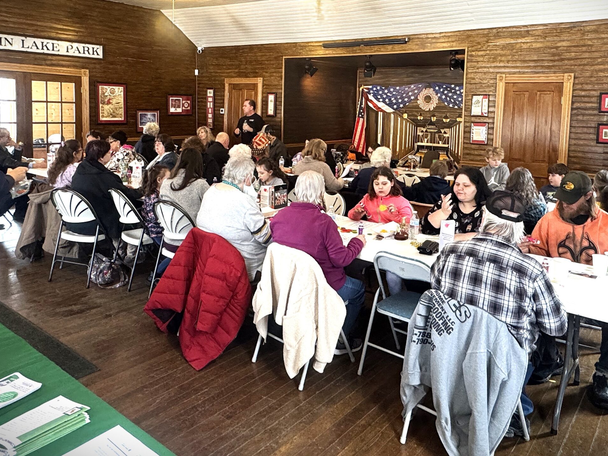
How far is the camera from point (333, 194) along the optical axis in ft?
22.8

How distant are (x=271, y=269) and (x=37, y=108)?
810 cm

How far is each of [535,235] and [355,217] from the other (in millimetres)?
1641

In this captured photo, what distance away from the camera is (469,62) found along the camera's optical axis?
8.89m

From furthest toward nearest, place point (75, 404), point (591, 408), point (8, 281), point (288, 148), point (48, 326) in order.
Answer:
point (288, 148)
point (8, 281)
point (48, 326)
point (591, 408)
point (75, 404)

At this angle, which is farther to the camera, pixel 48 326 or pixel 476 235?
pixel 48 326

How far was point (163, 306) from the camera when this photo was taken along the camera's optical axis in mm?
3909

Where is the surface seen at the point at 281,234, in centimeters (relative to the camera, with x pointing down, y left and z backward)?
(4, 14, -356)

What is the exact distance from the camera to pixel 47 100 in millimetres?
10065

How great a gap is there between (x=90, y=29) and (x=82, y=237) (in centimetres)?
643

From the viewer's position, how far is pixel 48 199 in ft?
19.3

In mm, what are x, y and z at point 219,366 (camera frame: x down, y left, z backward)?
(898, 545, -3820)

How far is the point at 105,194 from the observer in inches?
210

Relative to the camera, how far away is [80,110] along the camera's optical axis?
34.5ft

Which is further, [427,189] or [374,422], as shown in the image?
[427,189]

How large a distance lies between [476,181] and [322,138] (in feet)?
30.4

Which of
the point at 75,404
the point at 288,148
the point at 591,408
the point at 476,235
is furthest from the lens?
the point at 288,148

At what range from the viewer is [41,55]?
388 inches

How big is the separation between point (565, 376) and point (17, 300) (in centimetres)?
423

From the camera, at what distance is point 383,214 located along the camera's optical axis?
4.92 meters

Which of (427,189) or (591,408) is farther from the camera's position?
(427,189)

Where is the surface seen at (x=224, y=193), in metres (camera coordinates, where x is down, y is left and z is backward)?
(-0.23, 0.53, -3.92)

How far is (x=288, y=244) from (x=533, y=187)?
2.29 m
